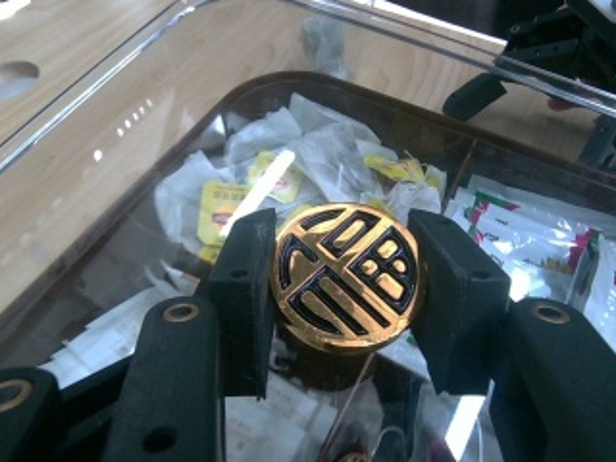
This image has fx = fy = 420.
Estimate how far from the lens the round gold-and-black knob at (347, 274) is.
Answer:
About 92 millimeters.
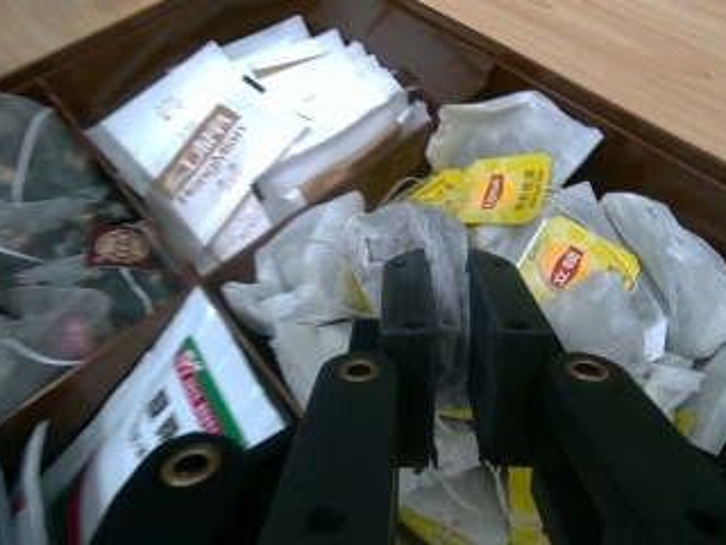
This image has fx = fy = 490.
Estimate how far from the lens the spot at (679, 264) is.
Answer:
About 134 millimeters.
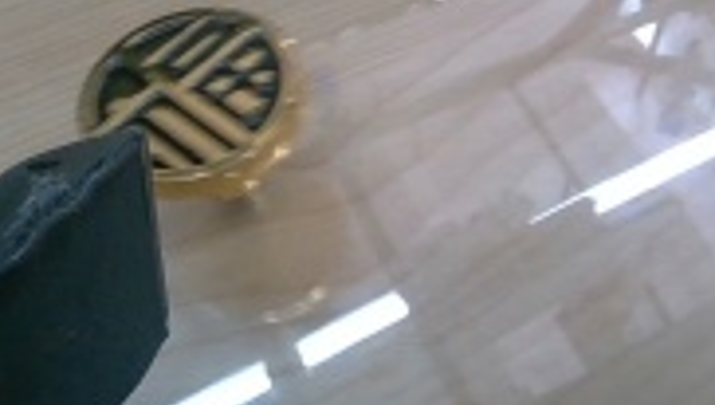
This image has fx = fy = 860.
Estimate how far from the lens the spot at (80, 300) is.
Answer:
About 77 millimeters.
